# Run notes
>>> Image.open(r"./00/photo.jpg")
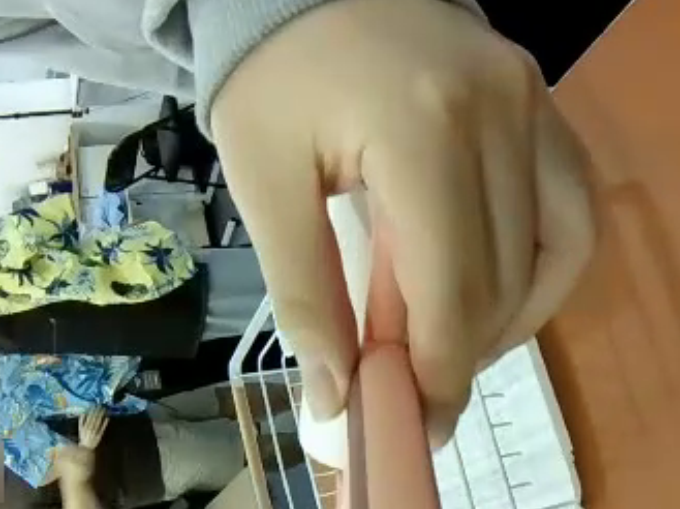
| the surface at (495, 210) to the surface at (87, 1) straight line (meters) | 0.46 |
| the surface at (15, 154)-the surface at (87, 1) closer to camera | surface at (87, 1) |
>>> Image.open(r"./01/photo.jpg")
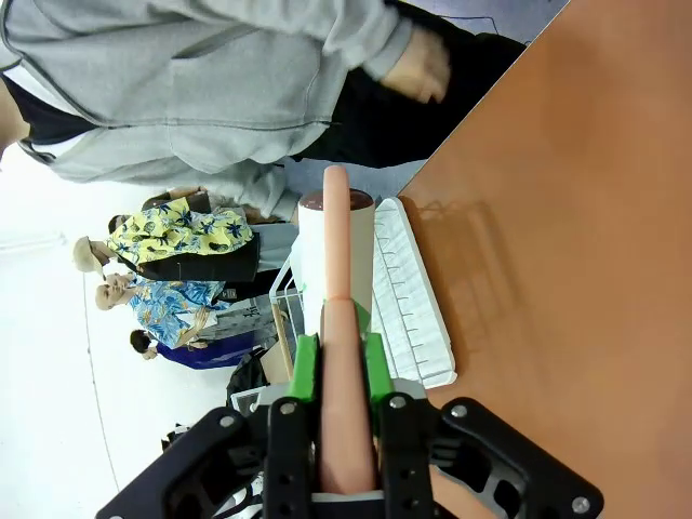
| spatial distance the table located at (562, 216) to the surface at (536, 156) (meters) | 0.07 |
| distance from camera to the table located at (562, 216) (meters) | 0.37 |
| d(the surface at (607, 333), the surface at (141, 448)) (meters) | 5.84 |
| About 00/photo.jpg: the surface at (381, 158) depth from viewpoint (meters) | 0.22 |
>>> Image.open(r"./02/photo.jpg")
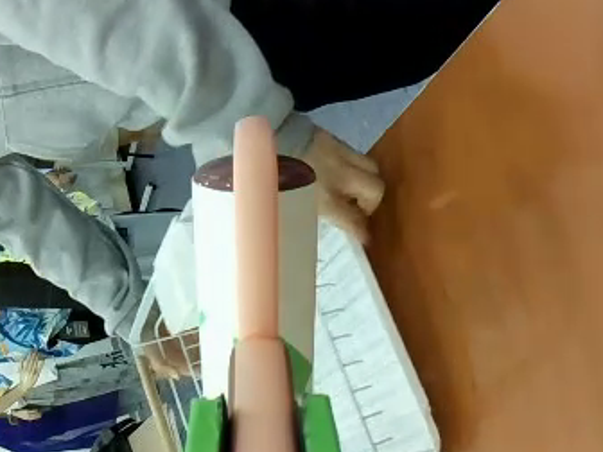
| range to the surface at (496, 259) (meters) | 0.50 |
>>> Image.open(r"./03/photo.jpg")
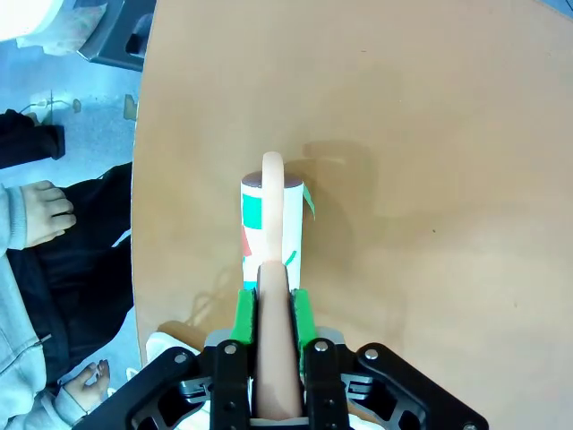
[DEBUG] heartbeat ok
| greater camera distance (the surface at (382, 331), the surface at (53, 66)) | surface at (53, 66) |
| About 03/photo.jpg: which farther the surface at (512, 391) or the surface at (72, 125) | surface at (72, 125) |
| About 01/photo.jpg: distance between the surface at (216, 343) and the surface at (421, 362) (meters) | 4.40 |
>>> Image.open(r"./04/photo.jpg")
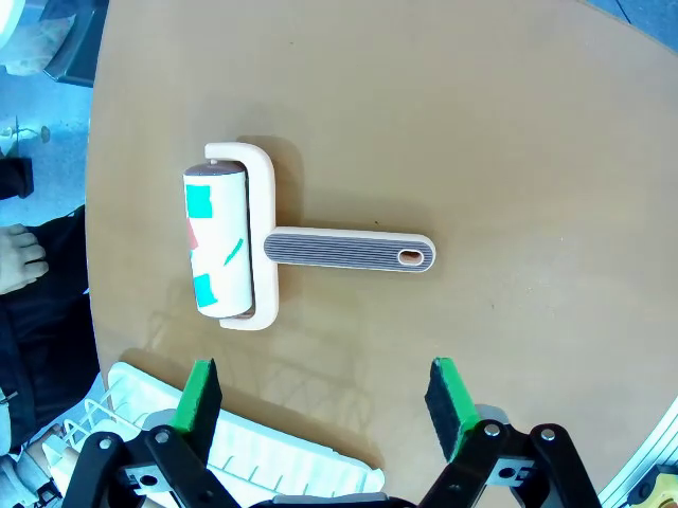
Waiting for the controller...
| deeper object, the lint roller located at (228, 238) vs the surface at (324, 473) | surface at (324, 473) |
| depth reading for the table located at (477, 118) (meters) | 0.22 |
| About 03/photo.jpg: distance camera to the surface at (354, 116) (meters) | 0.22 |
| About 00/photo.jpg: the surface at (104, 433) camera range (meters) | 2.29 |
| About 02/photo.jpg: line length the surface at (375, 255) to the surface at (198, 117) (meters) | 0.23 |
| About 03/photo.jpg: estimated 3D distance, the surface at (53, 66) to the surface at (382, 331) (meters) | 1.78 |
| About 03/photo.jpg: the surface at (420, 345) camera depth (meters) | 0.27 |
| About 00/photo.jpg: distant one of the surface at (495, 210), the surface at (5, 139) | surface at (5, 139) |
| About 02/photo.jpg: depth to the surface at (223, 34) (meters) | 0.49 |
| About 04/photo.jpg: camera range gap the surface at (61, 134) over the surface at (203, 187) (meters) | 0.90 |
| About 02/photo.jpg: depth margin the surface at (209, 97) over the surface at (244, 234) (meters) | 0.33 |
